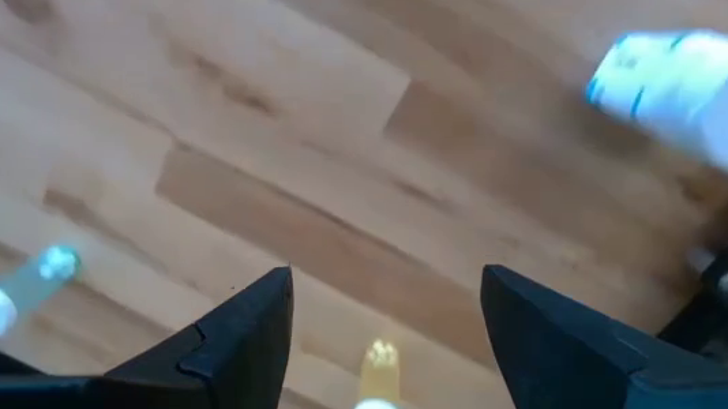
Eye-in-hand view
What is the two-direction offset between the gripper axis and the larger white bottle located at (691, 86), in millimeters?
Right 102 millimeters; up 43 millimeters.
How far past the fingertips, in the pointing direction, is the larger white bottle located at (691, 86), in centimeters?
About 5.5 centimeters.
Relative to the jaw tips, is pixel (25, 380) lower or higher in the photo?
Lower.
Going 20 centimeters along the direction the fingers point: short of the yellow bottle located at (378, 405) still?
No.
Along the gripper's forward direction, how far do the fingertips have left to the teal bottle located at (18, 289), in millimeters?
About 114 millimeters.
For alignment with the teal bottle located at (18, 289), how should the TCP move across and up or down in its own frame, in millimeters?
Left 194 millimeters; down 70 millimeters.
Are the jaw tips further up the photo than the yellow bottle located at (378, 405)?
Yes.
